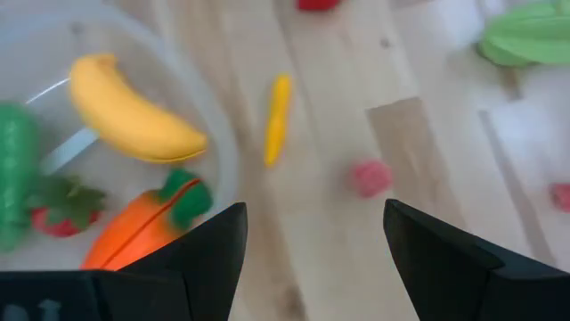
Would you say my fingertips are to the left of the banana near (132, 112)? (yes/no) No
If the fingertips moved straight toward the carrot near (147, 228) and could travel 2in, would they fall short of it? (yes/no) Yes
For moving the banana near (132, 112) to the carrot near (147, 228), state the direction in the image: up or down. Down
